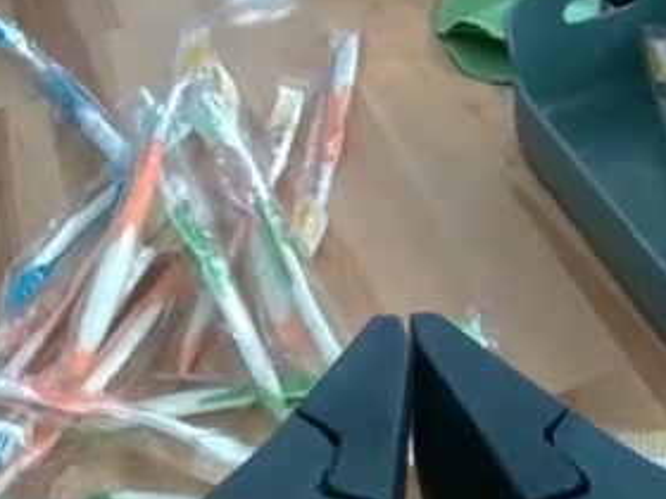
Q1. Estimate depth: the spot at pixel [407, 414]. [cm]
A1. 8.0 cm

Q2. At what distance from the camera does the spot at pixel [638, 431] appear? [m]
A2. 0.319 m

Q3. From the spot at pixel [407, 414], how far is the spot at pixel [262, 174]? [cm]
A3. 33.3 cm

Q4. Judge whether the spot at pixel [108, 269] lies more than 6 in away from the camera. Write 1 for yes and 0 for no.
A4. 1

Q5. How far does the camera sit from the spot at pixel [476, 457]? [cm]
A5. 7.1 cm

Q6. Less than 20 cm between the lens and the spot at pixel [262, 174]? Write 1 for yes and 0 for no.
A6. 0

